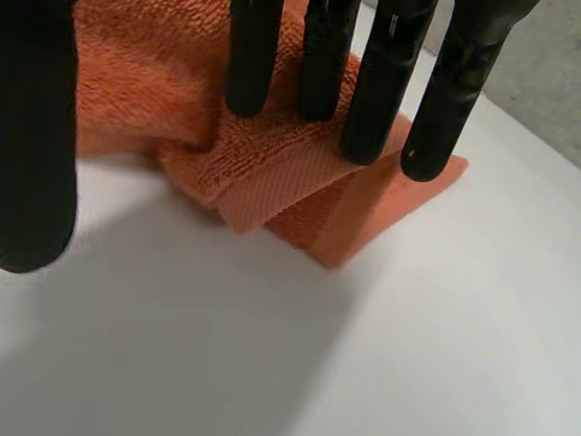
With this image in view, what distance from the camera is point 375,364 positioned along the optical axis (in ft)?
0.613

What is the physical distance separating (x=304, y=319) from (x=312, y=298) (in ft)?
0.040

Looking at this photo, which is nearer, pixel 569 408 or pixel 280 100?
pixel 280 100

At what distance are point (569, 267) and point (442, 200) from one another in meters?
0.103

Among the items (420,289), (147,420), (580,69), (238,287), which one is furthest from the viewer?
(580,69)

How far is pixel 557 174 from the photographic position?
533 millimetres

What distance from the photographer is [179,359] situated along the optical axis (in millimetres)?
147

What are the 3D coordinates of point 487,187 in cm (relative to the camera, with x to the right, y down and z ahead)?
(15.7, -2.4, 39.2)

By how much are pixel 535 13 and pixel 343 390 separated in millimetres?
577

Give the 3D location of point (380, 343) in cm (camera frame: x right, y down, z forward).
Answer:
(3.6, 5.1, 19.5)

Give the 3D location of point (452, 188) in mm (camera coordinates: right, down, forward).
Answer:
(118, -21, 357)

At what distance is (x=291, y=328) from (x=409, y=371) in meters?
0.053

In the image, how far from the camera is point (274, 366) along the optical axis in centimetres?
16.3

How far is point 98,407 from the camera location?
12.6 centimetres

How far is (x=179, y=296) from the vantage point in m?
0.163

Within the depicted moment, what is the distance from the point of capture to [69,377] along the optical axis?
12.8 centimetres

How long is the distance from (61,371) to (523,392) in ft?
0.646

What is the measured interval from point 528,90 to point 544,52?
0.151 ft

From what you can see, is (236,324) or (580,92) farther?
(580,92)

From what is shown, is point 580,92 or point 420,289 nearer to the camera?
point 420,289

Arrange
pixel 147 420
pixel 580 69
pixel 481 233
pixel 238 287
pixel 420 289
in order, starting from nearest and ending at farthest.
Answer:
pixel 147 420, pixel 238 287, pixel 420 289, pixel 481 233, pixel 580 69

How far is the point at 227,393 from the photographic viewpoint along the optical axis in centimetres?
14.8

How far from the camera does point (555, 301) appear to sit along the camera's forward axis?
294 millimetres
